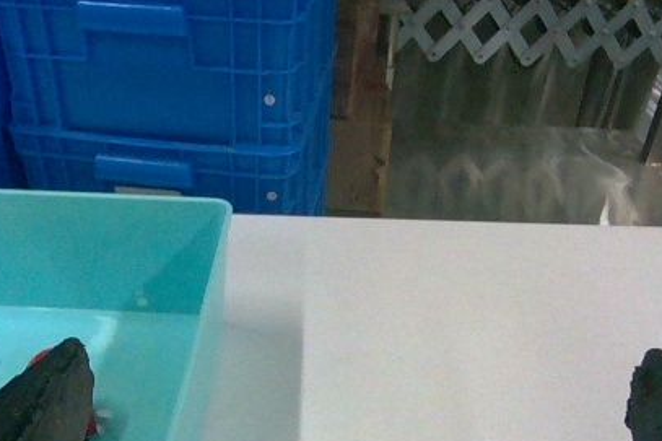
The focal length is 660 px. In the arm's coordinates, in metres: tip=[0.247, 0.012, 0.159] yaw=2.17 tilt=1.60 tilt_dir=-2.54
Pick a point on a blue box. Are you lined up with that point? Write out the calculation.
Blue box: at (181, 305)
Where the gripper would land, going straight down: below the image
Gap right in the image ≈ -0.095 m
Gap up in the image ≈ 0.323 m
Image right, in the arm's axes = (cos(yaw), sin(yaw)) = (cos(2.17), sin(2.17)) = (-0.564, 0.826)
Image up, in the arm's axes = (-sin(yaw), cos(yaw)) = (-0.826, -0.564)
Move = gap right × image right + gap up × image up = -0.095 × (-0.564, 0.826) + 0.323 × (-0.826, -0.564) = (-0.213, -0.261) m
Goal = tip + move = (0.247, 0.012) + (-0.213, -0.261) = (0.034, -0.249) m
Length of the move = √((-0.213)² + (-0.261)²) = 0.337 m
Lined up (within 0.02 m)? 0.337 ≥ 0.02, so no
